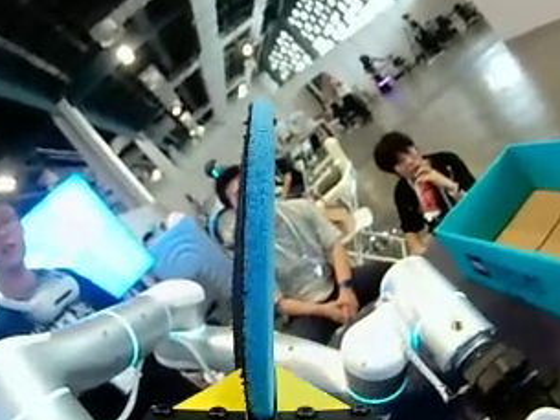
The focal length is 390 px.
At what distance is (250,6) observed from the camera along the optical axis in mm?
7691

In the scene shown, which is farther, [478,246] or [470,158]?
[470,158]

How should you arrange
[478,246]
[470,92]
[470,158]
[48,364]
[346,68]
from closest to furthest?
[48,364] → [478,246] → [470,158] → [470,92] → [346,68]

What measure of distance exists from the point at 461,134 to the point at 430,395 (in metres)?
3.786

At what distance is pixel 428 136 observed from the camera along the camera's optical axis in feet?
14.974

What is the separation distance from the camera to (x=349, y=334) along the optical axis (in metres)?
0.526

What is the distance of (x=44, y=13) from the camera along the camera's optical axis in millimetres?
4466

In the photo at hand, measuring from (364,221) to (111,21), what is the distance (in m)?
5.689

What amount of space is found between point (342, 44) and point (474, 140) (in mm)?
5080

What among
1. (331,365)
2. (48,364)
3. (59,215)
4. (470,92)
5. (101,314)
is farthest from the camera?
(470,92)

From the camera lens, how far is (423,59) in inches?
276.04

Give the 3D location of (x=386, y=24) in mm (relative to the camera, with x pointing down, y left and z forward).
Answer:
(-3852, -2224, 7164)

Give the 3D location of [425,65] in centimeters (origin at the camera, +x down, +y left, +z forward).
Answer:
(-294.0, -293.4, 704.5)

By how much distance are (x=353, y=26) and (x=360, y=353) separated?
8259 millimetres

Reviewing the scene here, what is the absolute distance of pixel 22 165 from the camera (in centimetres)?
604.5

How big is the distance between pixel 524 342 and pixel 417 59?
7.734 metres

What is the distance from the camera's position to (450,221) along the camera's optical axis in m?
0.771

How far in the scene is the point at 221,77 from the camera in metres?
7.667

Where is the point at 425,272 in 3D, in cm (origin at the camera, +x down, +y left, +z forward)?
(9.3, -22.1, 55.3)

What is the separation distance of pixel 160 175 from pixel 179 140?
0.859m

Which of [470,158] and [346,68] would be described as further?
[346,68]

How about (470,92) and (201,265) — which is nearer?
(201,265)

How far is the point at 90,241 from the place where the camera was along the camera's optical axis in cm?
175.1
